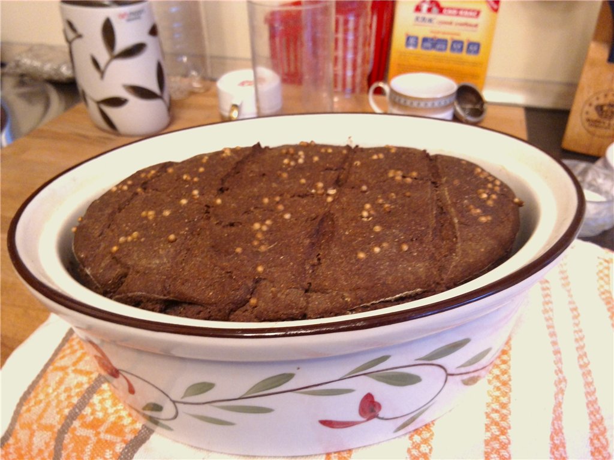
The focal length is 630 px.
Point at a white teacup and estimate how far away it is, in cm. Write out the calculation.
Position in the image: (417, 95)
Opposite edges: (369, 94), (456, 96)
Size in the image = √((456 − 369)² + (96 − 94)²) = 87 px
Physical size ≈ 10.0 cm
Distance = focal length × physical size ÷ size in the image = 630 × 10.0 ÷ 87 = 72.4 cm
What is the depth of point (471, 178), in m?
0.542
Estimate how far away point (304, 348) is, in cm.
41.3
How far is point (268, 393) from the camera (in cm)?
44.3
